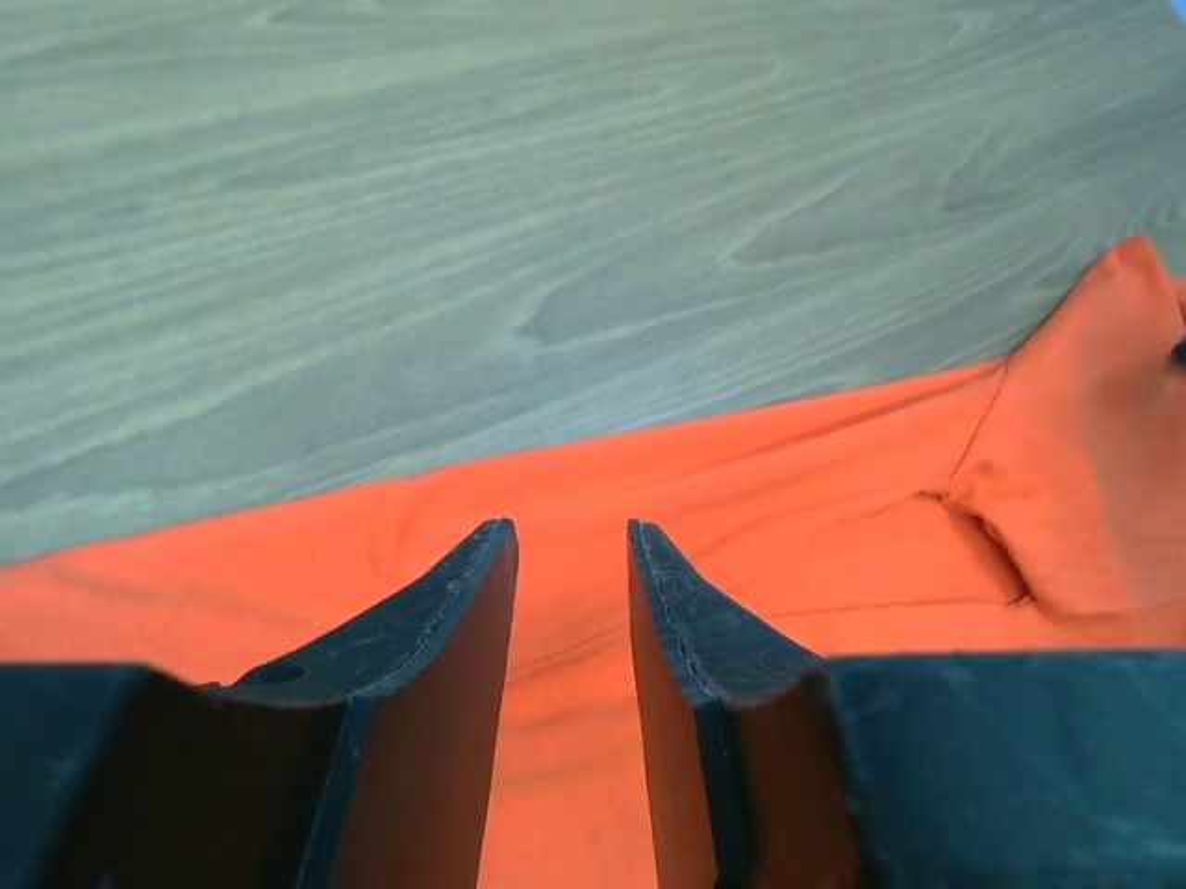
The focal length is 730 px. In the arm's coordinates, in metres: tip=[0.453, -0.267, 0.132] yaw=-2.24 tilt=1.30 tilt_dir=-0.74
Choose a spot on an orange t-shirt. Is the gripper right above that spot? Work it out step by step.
Orange t-shirt: pixel (994, 504)
Going straight down, the gripper lands at: (501, 626)
Gap right in the picture: about 0.215 m
Gap up in the picture: about 0.062 m
Picture right, in the arm's axes = (cos(yaw), sin(yaw)) = (cos(-2.24), sin(-2.24)) = (-0.620, -0.784)
Picture up, in the arm's axes = (-sin(yaw), cos(yaw)) = (0.784, -0.620)
Move = gap right * picture right + gap up * picture up = 0.215 * (-0.620, -0.784) + 0.062 * (0.784, -0.620) = (-0.085, -0.207) m
Goal = tip + move = (0.453, -0.267) + (-0.085, -0.207) = (0.368, -0.474) m
Distance to move = sqrt((-0.085)^2 + (-0.207)^2) = 0.224 m
Lined up (within 0.02 m)? 0.224 >= 0.02, so no
